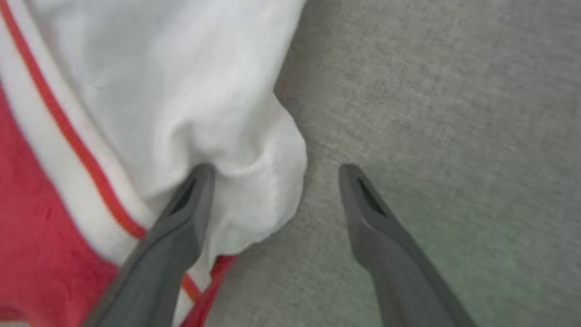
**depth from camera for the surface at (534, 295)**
About 10.6 centimetres

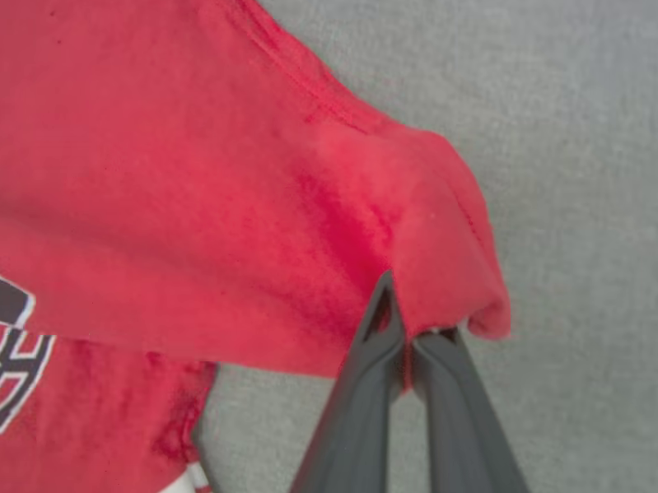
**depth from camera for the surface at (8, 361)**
About 19.4 centimetres

